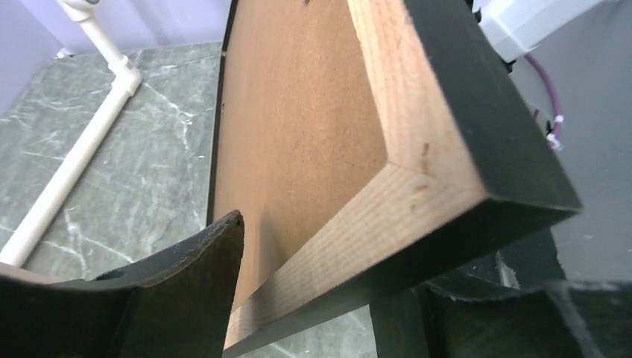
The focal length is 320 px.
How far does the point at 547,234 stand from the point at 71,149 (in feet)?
1.978

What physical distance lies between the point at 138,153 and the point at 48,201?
0.124 m

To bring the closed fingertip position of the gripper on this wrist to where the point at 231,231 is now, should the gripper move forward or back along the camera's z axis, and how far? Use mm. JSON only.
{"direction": "back", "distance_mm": 25}

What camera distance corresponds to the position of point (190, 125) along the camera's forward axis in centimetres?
47.7

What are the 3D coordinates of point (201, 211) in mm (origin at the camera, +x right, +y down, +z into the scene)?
(-139, 37, 393)

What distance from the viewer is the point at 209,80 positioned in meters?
0.525

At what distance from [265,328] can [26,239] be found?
0.443 meters

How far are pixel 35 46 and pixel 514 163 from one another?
0.874 m

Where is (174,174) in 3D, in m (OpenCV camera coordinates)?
(-0.189, -0.009, 0.432)

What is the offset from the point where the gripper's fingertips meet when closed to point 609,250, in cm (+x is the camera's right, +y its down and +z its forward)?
(27.7, 4.7, 14.4)

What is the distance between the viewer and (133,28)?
63.4 centimetres

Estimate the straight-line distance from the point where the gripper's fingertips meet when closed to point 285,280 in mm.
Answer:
60

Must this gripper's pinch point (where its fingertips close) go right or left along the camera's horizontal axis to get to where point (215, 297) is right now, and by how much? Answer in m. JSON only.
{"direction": "left", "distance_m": 0.027}

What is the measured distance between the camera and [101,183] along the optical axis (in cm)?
44.5

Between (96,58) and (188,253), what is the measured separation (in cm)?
70.9

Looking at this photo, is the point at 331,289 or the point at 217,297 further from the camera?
the point at 217,297

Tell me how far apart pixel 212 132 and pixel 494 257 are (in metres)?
0.384

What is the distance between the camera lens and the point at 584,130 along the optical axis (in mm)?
363

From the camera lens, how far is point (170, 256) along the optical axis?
9.1 centimetres

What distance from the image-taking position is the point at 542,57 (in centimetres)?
43.0

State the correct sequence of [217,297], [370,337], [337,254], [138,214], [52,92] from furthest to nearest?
1. [52,92]
2. [138,214]
3. [370,337]
4. [217,297]
5. [337,254]

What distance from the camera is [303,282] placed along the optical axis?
0.079 metres

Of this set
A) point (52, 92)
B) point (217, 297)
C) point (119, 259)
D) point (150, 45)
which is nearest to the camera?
point (217, 297)

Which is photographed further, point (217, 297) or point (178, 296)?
point (217, 297)

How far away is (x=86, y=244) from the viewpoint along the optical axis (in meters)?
0.396

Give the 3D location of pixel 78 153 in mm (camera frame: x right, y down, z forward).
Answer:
(-338, -40, 455)

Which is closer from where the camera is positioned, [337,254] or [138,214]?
[337,254]
